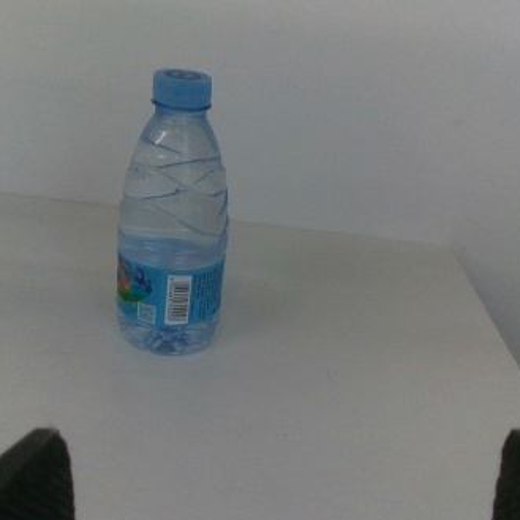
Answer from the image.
fingertip advance needed to reach the bottle located at (173, 212) (centimeters): 30.3
the bottle located at (173, 212) left/right of gripper: left
